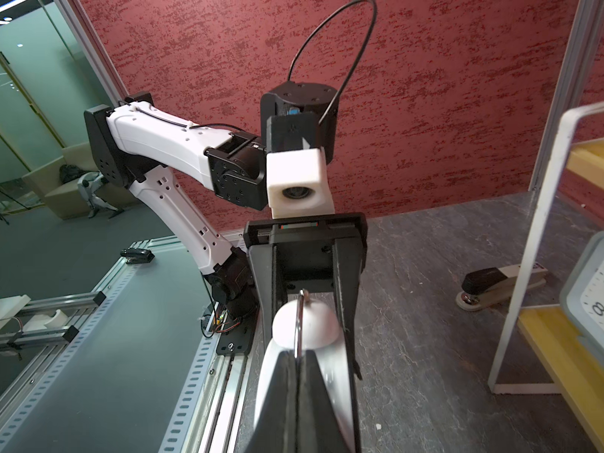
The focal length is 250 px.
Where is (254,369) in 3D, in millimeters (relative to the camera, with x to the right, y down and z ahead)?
(-88, 245, 472)

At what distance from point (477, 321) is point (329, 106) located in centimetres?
43.6

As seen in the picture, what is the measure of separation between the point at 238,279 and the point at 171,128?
285 millimetres

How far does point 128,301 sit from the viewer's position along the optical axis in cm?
70.2

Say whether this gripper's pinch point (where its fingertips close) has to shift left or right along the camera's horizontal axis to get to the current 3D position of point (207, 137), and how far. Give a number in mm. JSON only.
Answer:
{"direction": "left", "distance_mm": 111}

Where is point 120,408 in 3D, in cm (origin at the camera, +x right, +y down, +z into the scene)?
(-33.8, 31.6, 47.1)

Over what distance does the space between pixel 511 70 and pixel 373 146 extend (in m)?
0.319

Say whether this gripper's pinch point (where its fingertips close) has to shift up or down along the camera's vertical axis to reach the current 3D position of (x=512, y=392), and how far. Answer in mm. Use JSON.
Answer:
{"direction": "down", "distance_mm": 162}

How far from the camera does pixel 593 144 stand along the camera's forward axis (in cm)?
18.1

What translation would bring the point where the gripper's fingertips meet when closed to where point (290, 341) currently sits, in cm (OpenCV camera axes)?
(-0.4, -0.2, 1.7)

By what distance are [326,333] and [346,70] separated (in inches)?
23.57

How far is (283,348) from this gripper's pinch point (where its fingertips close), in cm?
2.0

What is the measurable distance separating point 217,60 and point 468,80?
0.577m

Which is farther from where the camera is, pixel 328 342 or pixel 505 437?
pixel 505 437

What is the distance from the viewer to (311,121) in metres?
0.142

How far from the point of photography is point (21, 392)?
551 millimetres

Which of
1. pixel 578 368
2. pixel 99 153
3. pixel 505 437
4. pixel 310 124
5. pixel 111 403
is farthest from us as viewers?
pixel 111 403

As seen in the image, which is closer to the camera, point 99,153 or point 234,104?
point 99,153

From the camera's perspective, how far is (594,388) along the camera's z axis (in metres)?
0.219

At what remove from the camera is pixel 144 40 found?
566 millimetres

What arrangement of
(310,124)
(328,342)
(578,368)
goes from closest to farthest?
(328,342) → (310,124) → (578,368)

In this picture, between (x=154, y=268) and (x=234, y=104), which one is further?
(x=154, y=268)

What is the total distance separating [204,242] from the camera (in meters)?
0.459

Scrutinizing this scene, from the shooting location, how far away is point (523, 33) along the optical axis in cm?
52.5

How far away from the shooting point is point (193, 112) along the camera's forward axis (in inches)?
25.62

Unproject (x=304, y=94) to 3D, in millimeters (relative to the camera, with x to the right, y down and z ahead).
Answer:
(2, -109, 224)

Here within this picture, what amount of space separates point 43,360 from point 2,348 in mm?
181
